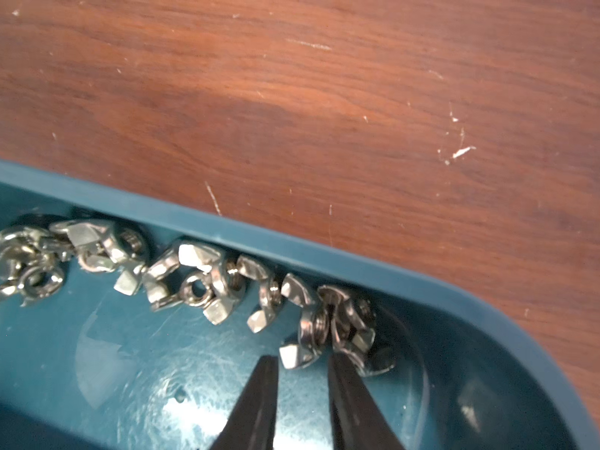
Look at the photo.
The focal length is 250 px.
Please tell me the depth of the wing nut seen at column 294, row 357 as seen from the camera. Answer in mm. 111 mm
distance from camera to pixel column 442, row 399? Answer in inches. 4.2 in
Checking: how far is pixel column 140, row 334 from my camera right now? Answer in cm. 12.1 cm
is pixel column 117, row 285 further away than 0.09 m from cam yep
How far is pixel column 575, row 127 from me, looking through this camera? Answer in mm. 125 mm
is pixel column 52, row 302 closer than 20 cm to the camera yep
